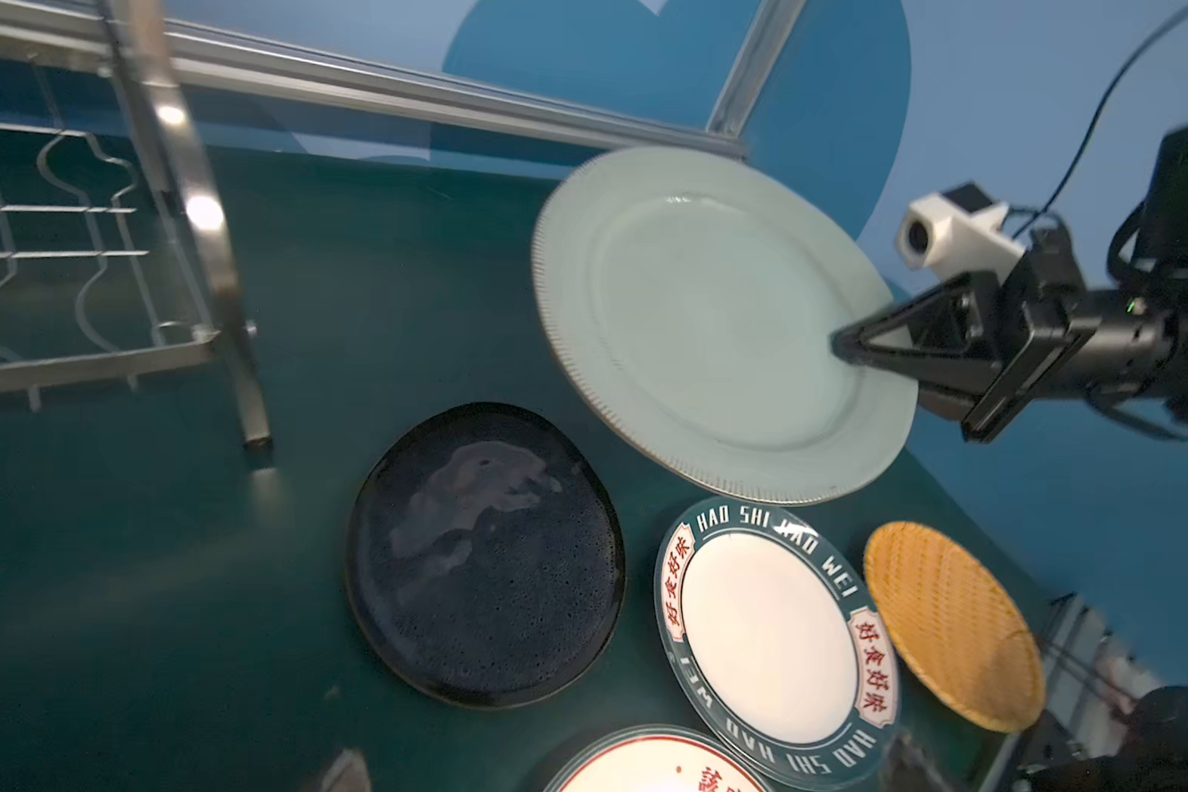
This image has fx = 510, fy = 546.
<question>Moving the black plate at (486, 552) toward the round yellow woven-look plate at (955, 622): is that a move to the left or to the right in this view?
[A] left [B] right</question>
<answer>B</answer>
<question>Considering the gripper fingers open to 30 cm, is the black plate at (486, 552) narrow enough to fit between them?
[A] Yes [B] No</question>
<answer>A</answer>
<question>Seen from the camera, does the round yellow woven-look plate at (955, 622) appear closer or farther than the black plate at (486, 552)?
[A] farther [B] closer</question>
<answer>A</answer>
